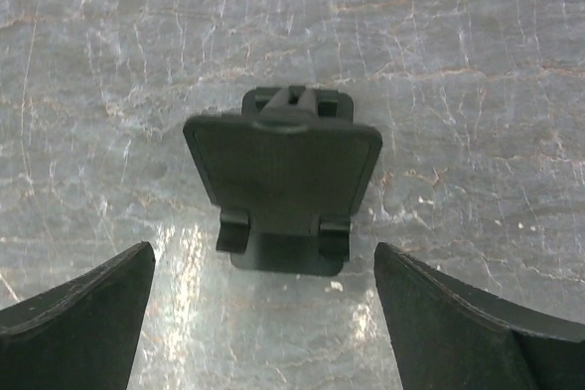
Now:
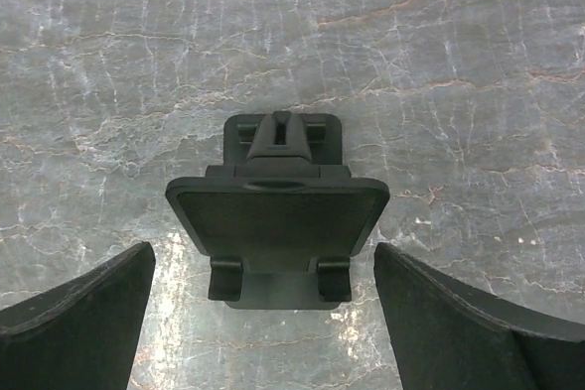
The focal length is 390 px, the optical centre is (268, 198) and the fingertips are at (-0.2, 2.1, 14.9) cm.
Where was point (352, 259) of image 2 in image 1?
[352, 224]
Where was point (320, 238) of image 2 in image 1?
[321, 192]
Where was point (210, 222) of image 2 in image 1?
[220, 166]
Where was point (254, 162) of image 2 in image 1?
[265, 112]
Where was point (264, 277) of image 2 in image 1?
[269, 238]
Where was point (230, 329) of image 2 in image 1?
[235, 290]
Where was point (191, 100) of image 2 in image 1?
[214, 74]
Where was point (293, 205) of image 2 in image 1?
[296, 149]
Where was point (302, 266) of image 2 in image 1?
[305, 225]
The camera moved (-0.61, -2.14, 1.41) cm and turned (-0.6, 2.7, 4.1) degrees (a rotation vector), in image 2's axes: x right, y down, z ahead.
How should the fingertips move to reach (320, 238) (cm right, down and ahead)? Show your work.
In image 1: (321, 192)
Lens distortion: small
Corrected for the turn = (321, 192) rotated by (0.6, -2.7, -4.1) degrees = (302, 185)
Disparity in y = 185 − 238 = -53 px
Pixels from centre = 185 − 198 = -13 px
Depth = (focal length × move down − pixels from centre × move ahead) / disparity = (390 × (-2.14) − (-13) × 1.41) / (-53) = (-834.6 − (-18.33)) / (-53) = -816.27 / (-53) = 15.4 cm
Right of the camera = (x − centre x) × depth / focal length = (320 − 268) × 15.4 / 390 = 2.1 cm
Down from the camera = (y − centre y) × depth / focal length = (238 − 198) × 15.4 / 390 = 1.6 cm
From the fingertips = (right, down, depth) − fingertips = (2.1, 1.6, 15.4) − (-0.2, 2.1, 14.9) = (2.3, -0.5, 0.5) cm
If I closed now, would that point be between the fingertips? maybe
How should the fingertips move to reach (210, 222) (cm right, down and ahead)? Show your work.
In image 1: (220, 166)
Lens distortion: small
Corrected for the turn = (220, 166) rotated by (0.6, -2.7, -4.1) degrees = (199, 166)
Disparity in y = 166 − 222 = -56 px
Pixels from centre = 166 − 198 = -32 px
Depth = (focal length × move down − pixels from centre × move ahead) / disparity = (390 × (-2.14) − (-32) × 1.41) / (-56) = (-834.6 − (-45.12)) / (-56) = -789.48 / (-56) = 14.1 cm
Right of the camera = (x − centre x) × depth / focal length = (210 − 268) × 14.1 / 390 = -2.1 cm
Down from the camera = (y − centre y) × depth / focal length = (222 − 198) × 14.1 / 390 = 0.9 cm
From the fingertips = (right, down, depth) − fingertips = (-2.1, 0.9, 14.1) − (-0.2, 2.1, 14.9) = (-1.9, -1.2, -0.8) cm
If I closed now, would that point be between the fingertips? maybe
